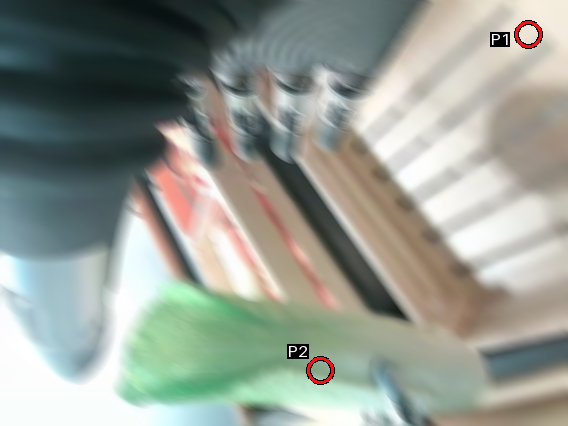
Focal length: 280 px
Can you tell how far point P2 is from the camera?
Roughly 11.4 centimeters.
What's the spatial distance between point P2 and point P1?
Roughly 55.9 centimeters.
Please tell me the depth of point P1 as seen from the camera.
Roughly 39.4 centimeters.
